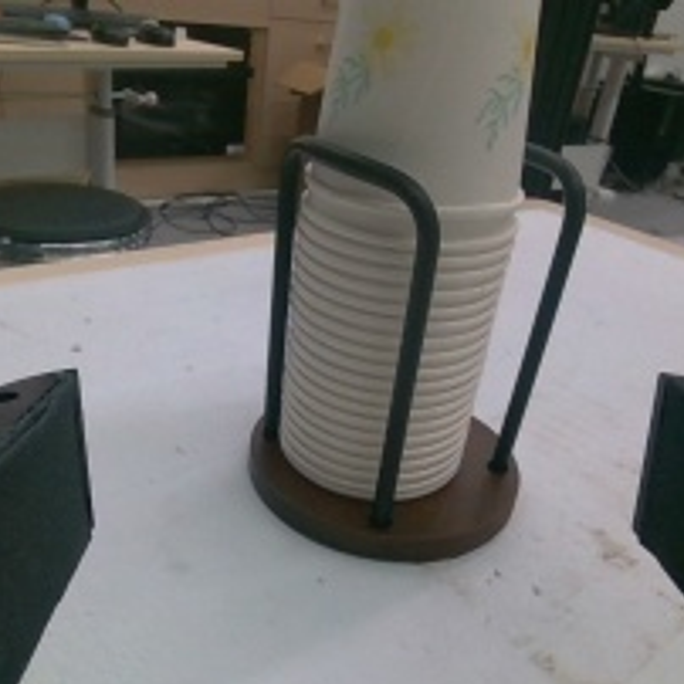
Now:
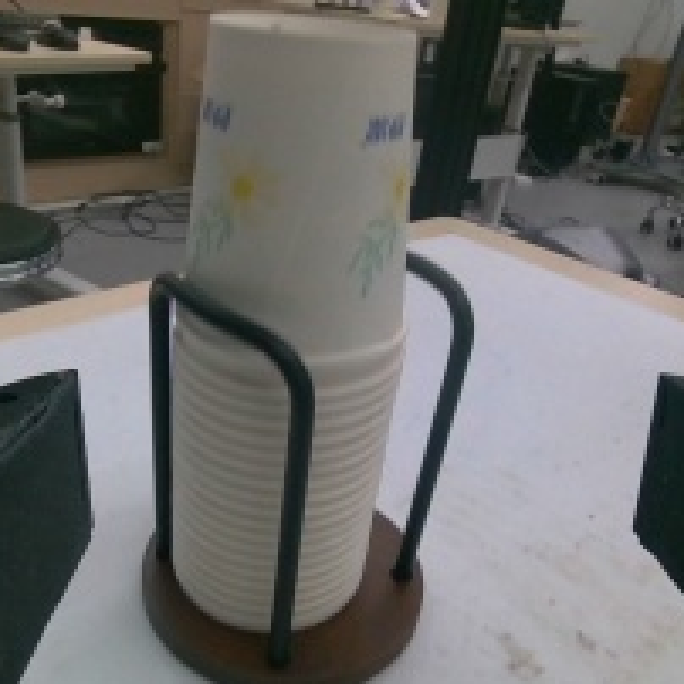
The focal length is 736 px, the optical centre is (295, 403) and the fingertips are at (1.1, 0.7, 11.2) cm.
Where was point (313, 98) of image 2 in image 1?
out of view
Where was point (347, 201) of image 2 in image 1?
[480, 51]
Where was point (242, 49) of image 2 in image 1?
out of view
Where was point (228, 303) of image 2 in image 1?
[363, 151]
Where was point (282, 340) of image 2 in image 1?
[414, 181]
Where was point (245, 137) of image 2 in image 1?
out of view
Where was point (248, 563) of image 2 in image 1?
[359, 425]
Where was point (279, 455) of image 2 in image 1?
[398, 308]
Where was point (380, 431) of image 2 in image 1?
[493, 301]
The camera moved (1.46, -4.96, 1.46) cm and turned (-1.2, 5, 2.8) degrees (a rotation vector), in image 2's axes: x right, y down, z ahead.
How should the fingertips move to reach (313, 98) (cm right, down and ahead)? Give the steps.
Same point in image 1: out of view, so can't triangulate
Estimated depth ≈ 16.8 cm
Right of the camera = (x - centre x) × depth / focal length = (313 - 295) × 16.8 / 736 = 0.4 cm
Down from the camera = (y - centre y) × depth / focal length = (98 - 403) × 16.8 / 736 = -7.0 cm
From the fingertips = (right, down, depth) - fingertips = (0.4, -7.0, 16.8) - (1.1, 0.7, 11.2) = (-0.7, -7.7, 5.6) cm
Would the fingertips close on that exact spot? no
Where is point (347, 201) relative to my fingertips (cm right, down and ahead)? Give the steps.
Same point in image 1: (480, 51)
Lens distortion: small
With the camera's turn undone = (480, 51) rotated by (1.2, -5, -2.8) degrees = (397, 31)
Shift in y = 31 - 201 = -170 px
Pixels from centre = 31 - 403 = -372 px
Depth = (focal length × move down - pixels from centre × move ahead) / shift = (736 × (-4.96) - (-372) × 1.46) / (-170) = (-3650.56 - (-543.12)) / (-170) = -3107.44 / (-170) = 18.3 cm
Right of the camera = (x - centre x) × depth / focal length = (347 - 295) × 18.3 / 736 = 1.3 cm
Down from the camera = (y - centre y) × depth / focal length = (201 - 403) × 18.3 / 736 = -5.0 cm
From the fingertips = (right, down, depth) - fingertips = (1.3, -5.0, 18.3) - (1.1, 0.7, 11.2) = (0.2, -5.7, 7.1) cm
Would the fingertips close on that exact spot? no
